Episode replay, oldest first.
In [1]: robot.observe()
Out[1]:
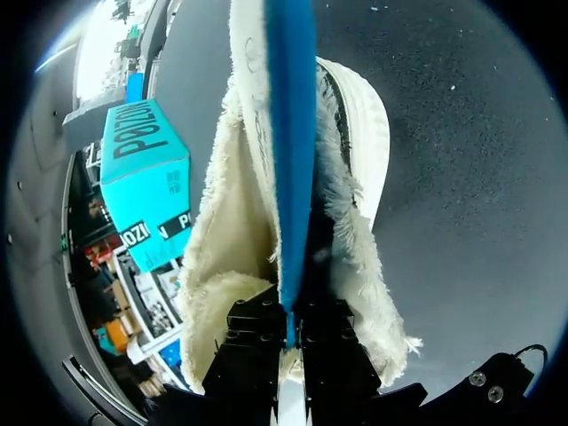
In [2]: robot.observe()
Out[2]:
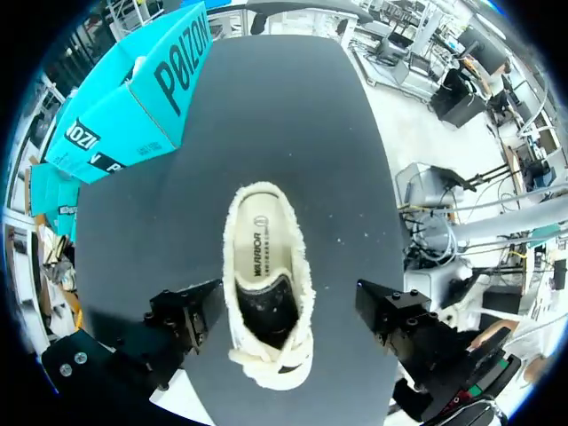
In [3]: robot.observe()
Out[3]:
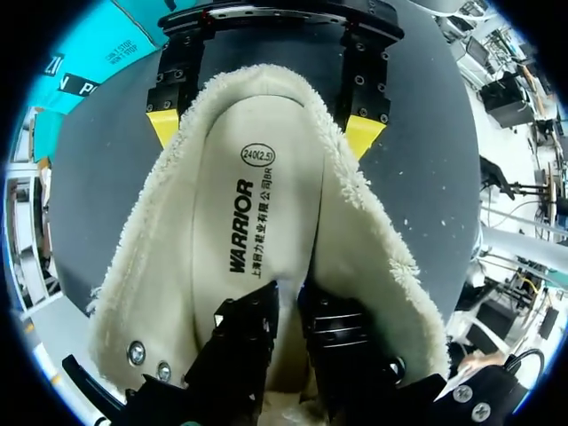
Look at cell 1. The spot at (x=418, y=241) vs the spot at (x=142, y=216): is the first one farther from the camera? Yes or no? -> no
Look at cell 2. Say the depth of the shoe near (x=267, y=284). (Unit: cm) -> 16.4 centimeters
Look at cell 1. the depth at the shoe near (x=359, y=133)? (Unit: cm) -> 8.5 centimeters
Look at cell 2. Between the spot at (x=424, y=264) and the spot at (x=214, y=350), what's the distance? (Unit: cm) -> 104.0 centimeters
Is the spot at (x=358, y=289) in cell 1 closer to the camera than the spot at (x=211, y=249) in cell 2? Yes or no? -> yes
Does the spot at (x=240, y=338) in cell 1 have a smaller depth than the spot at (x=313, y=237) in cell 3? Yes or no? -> yes
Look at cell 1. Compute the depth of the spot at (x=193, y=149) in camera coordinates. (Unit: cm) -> 24.6 centimeters
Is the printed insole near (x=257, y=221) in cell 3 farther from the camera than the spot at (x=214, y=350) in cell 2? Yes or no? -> no
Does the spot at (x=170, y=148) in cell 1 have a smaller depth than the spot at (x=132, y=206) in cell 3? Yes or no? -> no
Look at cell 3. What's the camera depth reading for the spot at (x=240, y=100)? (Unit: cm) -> 7.8 centimeters
